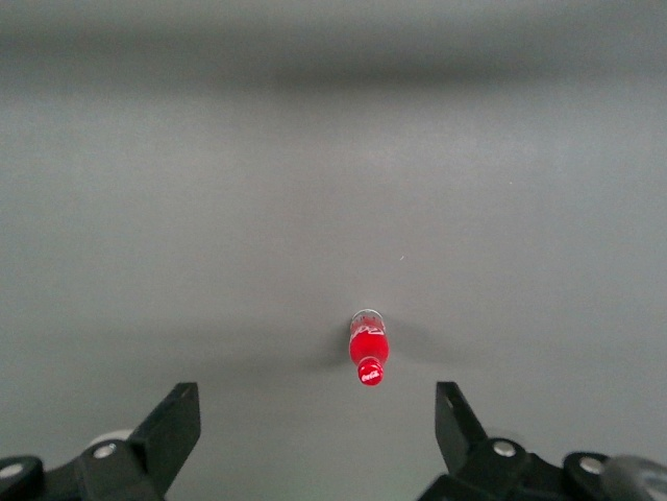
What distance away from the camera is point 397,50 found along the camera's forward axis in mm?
587

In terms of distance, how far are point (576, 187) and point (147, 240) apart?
641mm

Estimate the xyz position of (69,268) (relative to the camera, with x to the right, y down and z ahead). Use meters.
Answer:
(-0.417, 0.033, 0.642)

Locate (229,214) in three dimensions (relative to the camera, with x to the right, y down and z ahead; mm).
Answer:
(-166, -50, 622)

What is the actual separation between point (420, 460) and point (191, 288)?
0.462 m

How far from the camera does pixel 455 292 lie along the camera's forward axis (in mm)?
631

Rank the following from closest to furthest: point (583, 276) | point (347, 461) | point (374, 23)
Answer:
point (374, 23) → point (583, 276) → point (347, 461)

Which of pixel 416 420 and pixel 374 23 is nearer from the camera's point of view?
pixel 374 23

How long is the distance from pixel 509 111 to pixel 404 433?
518 mm

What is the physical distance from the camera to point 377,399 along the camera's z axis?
2.145ft

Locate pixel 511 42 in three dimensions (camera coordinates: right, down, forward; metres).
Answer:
(0.239, -0.286, 0.582)

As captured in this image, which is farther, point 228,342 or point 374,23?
point 228,342

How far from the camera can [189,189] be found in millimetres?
618

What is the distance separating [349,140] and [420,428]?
46.8cm

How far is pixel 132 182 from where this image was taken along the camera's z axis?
0.620 metres

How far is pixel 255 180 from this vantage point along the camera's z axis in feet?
2.016

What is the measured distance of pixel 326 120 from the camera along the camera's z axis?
60.1 cm

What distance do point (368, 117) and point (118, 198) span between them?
39.2 centimetres

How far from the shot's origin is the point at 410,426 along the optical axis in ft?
2.183

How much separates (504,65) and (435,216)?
0.757 feet

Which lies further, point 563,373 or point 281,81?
point 563,373

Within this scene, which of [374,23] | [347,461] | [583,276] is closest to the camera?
[374,23]

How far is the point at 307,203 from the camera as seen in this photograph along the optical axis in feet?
2.026
